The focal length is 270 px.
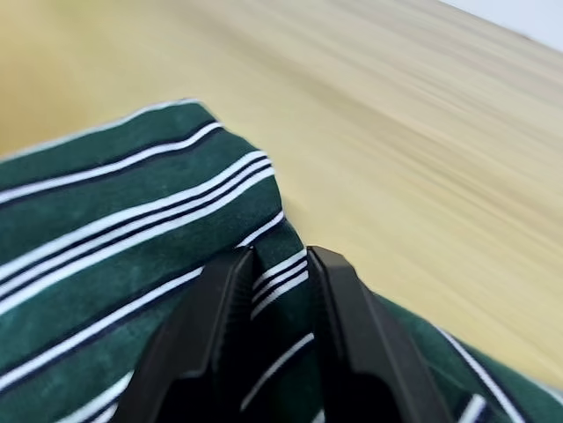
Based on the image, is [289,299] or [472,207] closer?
[289,299]

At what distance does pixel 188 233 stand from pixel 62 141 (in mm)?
66

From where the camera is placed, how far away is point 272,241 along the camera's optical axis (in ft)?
0.335

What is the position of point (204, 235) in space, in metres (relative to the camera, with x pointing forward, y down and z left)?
(0.099, 0.003, 0.029)

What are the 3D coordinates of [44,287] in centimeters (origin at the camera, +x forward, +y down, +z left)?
(9.0, 2.1, 8.1)

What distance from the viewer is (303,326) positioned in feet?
0.297

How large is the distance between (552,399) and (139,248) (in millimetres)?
146

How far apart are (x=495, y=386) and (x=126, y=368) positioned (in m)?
0.118

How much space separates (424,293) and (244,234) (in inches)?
2.89

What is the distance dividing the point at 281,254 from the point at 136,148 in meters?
0.076

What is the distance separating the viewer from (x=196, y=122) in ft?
0.410

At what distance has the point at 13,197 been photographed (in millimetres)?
97

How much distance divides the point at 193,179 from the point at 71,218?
45mm

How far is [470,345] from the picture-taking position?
0.304 ft

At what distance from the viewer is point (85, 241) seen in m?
0.095

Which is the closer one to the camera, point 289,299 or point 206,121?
point 289,299

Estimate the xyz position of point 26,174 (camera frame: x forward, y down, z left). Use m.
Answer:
(0.101, -0.020, 0.097)

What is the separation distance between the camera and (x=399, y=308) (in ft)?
0.327

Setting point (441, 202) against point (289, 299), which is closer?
point (289, 299)

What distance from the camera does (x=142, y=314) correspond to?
0.087 metres

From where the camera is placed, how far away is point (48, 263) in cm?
9.3
